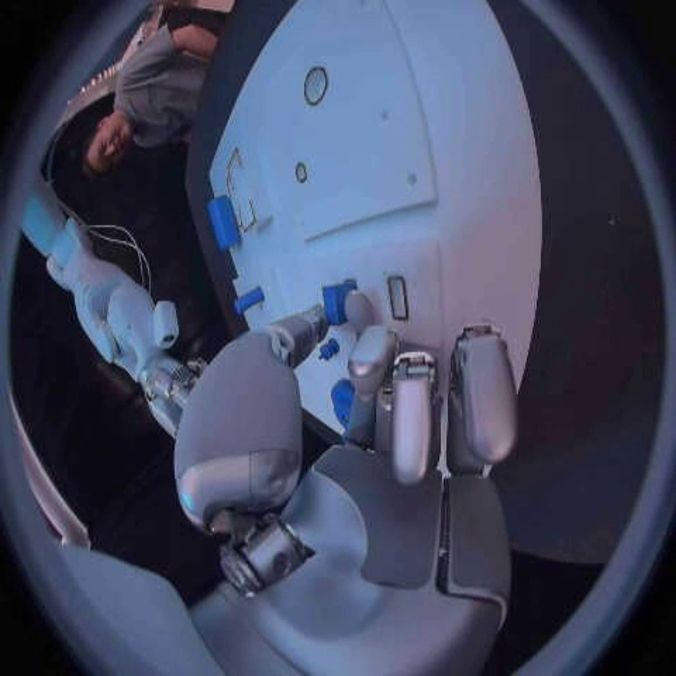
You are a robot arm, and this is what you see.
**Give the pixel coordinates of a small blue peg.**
x=338, y=303

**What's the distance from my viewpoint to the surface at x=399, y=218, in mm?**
The camera is 92 mm from the surface at x=399, y=218.

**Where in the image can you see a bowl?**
No bowl in view, so I can't say.

